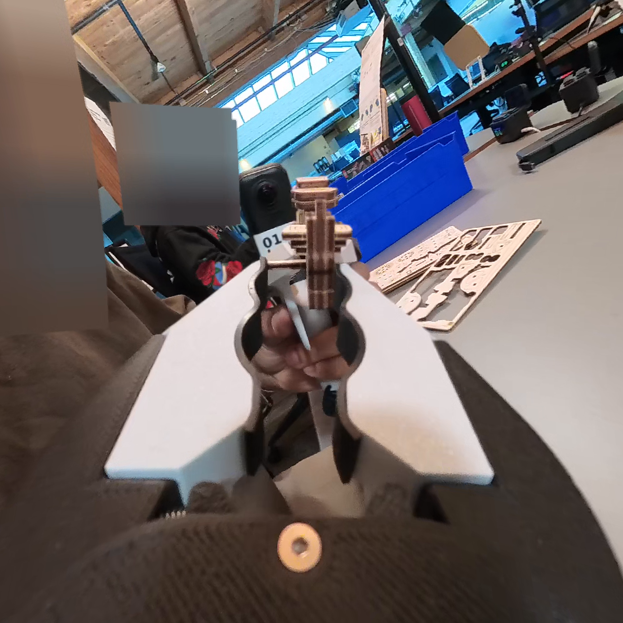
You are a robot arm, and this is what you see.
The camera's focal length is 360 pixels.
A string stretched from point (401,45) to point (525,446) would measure 1.95 meters.
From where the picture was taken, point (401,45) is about 1.56 meters away.
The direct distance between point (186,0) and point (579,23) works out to 3.64 meters.
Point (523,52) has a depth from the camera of 2.16 meters.
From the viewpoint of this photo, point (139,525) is 0.06 meters away.
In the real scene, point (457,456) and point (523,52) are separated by 2.91 meters, point to point.
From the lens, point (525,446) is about 0.07 meters away.
